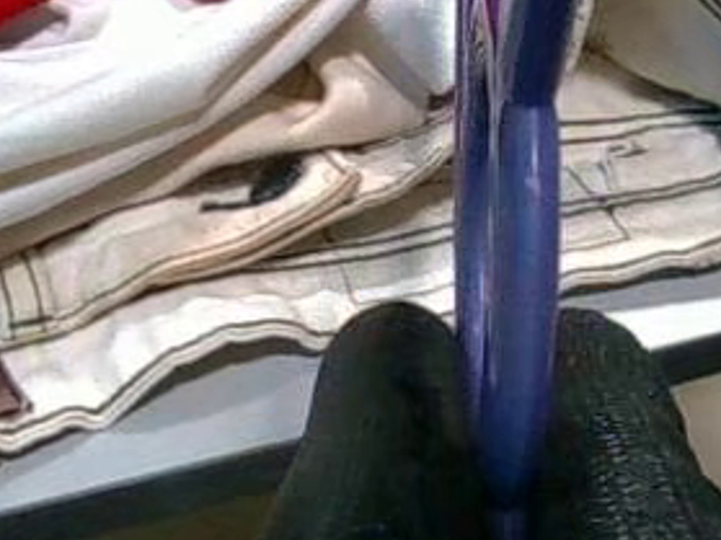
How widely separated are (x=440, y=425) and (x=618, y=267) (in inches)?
7.56

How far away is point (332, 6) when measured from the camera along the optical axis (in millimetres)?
256

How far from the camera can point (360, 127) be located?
0.851 ft

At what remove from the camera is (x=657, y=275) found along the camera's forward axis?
0.849 feet

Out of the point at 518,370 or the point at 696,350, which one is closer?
the point at 518,370

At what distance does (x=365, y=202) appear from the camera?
0.823 ft

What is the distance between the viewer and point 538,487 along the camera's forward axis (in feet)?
0.23

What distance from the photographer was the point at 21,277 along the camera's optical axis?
23.1cm

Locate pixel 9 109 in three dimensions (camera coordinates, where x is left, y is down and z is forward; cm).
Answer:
(7.4, -3.4, 22.4)

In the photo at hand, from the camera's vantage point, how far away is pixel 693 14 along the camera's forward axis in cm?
27.3

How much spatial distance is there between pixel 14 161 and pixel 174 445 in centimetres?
6.8

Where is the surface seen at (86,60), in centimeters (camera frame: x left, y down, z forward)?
(6.1, -4.7, 23.7)

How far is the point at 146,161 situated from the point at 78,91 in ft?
0.07

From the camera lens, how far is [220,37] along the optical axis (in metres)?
0.24

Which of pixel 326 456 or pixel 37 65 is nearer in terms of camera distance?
pixel 326 456

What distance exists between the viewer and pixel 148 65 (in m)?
0.23

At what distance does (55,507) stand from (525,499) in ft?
0.52

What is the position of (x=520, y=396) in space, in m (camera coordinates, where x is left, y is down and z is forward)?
(-0.011, 0.009, 0.070)

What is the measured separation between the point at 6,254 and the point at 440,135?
0.352 feet

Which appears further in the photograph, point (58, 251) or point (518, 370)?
point (58, 251)

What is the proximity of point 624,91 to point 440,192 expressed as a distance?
0.07 m
